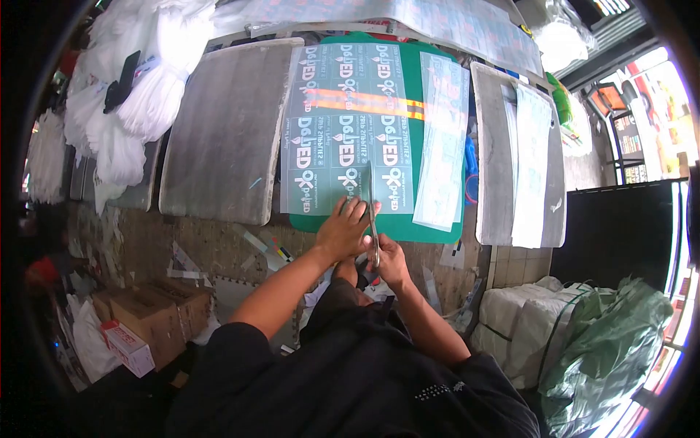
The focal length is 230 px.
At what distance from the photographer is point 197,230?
1239mm

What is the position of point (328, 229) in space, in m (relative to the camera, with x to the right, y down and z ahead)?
(-0.073, 0.026, 0.468)

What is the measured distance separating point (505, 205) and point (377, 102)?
1.405 feet

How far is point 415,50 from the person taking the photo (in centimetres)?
50.8

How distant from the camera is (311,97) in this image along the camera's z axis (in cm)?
48.8

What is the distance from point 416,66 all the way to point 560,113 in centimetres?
102.7

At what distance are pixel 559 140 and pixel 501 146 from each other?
31.9 cm

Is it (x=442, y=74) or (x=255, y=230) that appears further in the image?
(x=255, y=230)

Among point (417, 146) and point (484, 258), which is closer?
point (417, 146)

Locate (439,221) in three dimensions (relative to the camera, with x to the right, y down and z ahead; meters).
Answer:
(0.176, 0.011, 0.500)

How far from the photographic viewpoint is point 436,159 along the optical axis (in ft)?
1.639

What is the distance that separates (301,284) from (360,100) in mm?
431

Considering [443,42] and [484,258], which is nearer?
[443,42]

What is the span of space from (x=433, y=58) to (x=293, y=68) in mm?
399

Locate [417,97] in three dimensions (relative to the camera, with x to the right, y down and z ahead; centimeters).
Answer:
(13.6, -30.3, 50.2)

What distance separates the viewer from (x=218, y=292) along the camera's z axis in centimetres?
120.4

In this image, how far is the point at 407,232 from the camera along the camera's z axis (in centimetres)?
50.4

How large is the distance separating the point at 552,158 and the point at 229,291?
1.771m

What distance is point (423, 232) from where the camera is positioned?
0.505 metres

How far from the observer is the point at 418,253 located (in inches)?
51.85

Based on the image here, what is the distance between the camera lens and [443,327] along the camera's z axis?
35.6 centimetres
